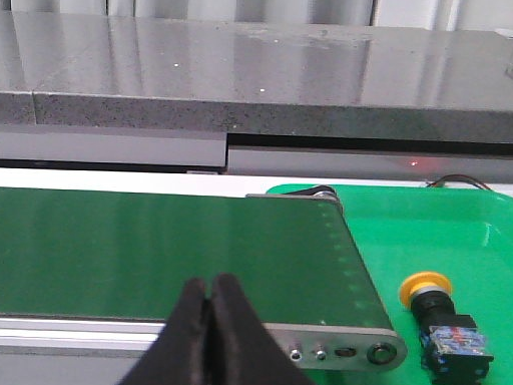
Q: Find the conveyor belt and give the pixel.
A: x=111, y=246
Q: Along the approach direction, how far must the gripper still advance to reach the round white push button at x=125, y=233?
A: Not in the image
